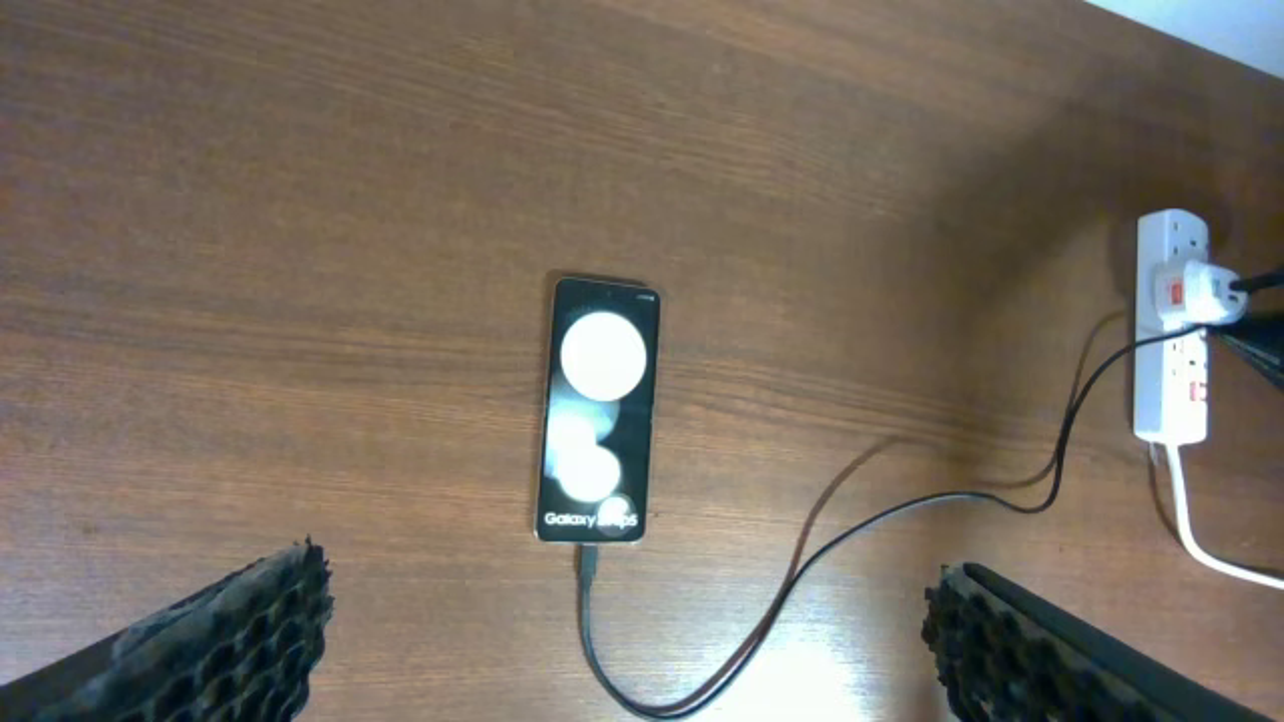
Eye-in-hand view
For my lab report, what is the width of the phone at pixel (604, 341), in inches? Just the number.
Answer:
2.7
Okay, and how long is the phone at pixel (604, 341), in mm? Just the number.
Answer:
166
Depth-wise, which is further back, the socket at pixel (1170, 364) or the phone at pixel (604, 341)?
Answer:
socket
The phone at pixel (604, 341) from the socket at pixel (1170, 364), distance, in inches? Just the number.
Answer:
19.7
